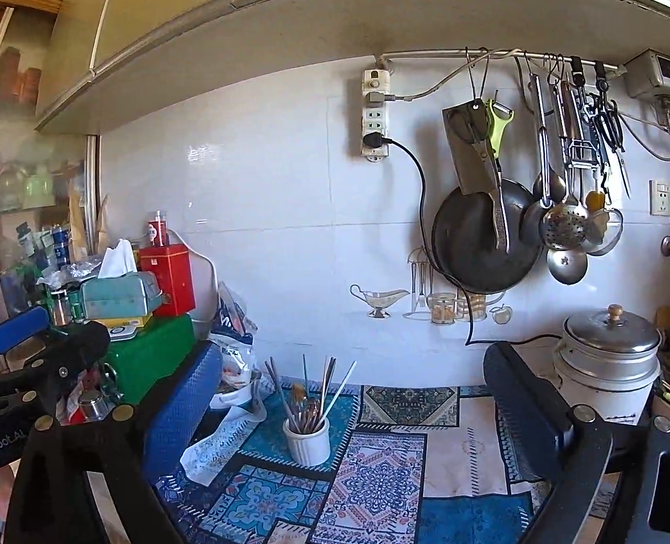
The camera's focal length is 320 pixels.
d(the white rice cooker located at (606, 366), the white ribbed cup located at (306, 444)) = 57.7 cm
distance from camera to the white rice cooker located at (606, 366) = 39.5 cm
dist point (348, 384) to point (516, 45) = 88.0 cm
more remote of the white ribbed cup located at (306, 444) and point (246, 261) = point (246, 261)
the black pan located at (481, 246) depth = 56.2 cm
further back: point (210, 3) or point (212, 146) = point (212, 146)
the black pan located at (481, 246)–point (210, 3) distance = 65.4 cm
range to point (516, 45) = 45.2 cm
